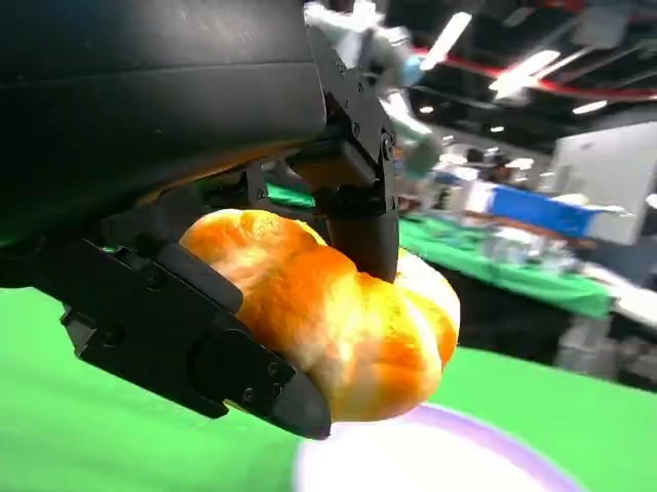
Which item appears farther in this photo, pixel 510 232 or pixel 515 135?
pixel 515 135

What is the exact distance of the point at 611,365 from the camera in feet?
8.928

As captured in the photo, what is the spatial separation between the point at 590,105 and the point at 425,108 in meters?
2.207

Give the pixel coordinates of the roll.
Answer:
(338, 318)

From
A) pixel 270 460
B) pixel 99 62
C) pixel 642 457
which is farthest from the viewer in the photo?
pixel 642 457

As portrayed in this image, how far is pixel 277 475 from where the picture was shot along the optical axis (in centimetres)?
24.9

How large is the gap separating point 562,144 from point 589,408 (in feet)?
4.592

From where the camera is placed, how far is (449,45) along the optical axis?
5.167 m

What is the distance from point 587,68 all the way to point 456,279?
5.375 meters

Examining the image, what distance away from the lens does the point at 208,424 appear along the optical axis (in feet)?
0.920

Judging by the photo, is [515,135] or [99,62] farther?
[515,135]

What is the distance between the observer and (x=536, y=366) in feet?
1.833

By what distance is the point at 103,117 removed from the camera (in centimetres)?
5.7

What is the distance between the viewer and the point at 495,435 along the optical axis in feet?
0.993

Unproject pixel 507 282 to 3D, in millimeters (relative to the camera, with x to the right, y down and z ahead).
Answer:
(379, 76, 881)

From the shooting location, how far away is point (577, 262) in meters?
1.027

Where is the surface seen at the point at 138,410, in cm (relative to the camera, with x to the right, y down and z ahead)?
(-13.5, 11.3, 27.6)

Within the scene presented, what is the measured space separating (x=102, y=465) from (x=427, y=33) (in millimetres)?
5668
